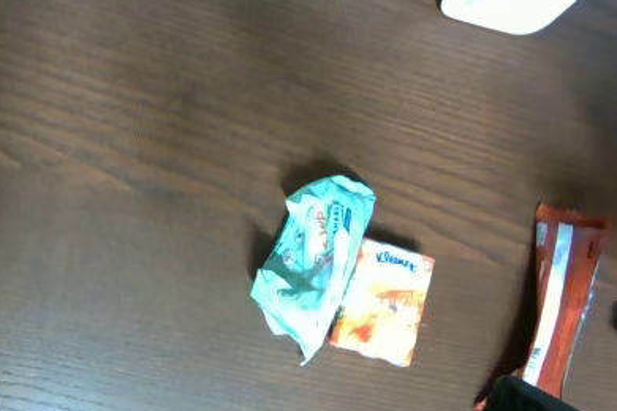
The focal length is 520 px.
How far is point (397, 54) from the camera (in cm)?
38.7
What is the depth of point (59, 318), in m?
0.324
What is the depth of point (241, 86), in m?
0.362
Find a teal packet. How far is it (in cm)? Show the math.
Position in the image: (298, 293)
Edge pixels: (281, 333), (342, 177)
Size in pixels = √((342 - 281)² + (333 - 177)²) = 168 px
Actual size ≈ 10.6 cm
Distance from the camera = focal length · actual size / size in pixels = 520 · 10.6 / 168 = 32.8 cm
